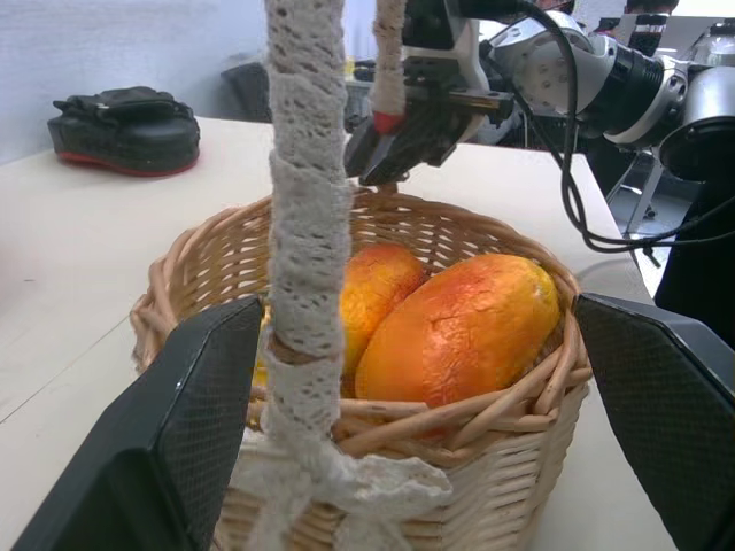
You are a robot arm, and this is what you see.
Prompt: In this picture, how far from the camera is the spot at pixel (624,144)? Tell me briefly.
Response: About 13.8 in.

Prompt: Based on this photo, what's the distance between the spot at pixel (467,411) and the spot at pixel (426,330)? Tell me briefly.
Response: Roughly 2.2 in.

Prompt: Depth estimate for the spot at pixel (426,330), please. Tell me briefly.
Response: Looks like 6.8 in.

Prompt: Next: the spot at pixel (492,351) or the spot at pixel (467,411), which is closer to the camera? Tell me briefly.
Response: Should be the spot at pixel (467,411).

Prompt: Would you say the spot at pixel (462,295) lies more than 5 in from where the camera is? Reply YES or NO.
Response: YES

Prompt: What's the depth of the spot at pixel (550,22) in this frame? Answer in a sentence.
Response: I'd estimate 10.7 in.

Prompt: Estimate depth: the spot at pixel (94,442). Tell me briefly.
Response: 2.2 in.

